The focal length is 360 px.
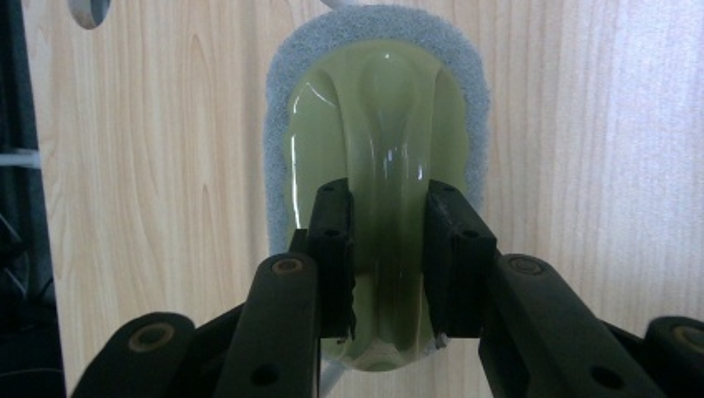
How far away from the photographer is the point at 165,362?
0.174ft

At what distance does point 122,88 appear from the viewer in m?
0.26

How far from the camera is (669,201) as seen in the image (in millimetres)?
148

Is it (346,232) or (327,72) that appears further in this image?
(327,72)

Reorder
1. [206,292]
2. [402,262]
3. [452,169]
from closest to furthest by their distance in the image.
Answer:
[402,262]
[452,169]
[206,292]

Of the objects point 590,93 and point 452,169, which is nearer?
point 452,169

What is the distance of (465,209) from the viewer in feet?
0.29

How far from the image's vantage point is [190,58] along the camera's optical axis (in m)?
0.23

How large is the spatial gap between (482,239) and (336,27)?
85mm

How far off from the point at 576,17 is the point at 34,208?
161.4cm

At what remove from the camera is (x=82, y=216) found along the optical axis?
30.0 centimetres

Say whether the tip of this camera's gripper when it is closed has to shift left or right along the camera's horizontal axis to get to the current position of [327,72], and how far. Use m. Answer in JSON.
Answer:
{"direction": "left", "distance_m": 0.017}

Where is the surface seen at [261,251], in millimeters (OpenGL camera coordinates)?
(-58, -34, -234)

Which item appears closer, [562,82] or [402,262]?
[402,262]

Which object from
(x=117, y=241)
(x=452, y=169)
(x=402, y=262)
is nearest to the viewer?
(x=402, y=262)

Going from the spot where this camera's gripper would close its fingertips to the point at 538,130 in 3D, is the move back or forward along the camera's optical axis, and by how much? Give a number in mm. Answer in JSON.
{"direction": "forward", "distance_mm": 51}

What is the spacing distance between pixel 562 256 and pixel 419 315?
0.10 m

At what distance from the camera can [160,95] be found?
24.8cm

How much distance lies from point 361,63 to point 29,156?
1.51m

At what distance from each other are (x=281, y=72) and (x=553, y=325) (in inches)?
4.35

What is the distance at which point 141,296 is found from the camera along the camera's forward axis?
284mm

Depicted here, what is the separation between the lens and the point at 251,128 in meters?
0.22

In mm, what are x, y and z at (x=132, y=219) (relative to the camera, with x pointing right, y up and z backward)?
(-169, -17, -276)

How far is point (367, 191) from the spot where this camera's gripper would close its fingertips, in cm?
1.8

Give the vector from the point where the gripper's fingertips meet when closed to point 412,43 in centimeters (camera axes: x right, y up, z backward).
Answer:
(1.0, 5.7, -0.4)

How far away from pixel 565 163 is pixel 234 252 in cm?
20.0

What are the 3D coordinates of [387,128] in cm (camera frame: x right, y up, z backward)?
(1.0, 1.9, -9.8)
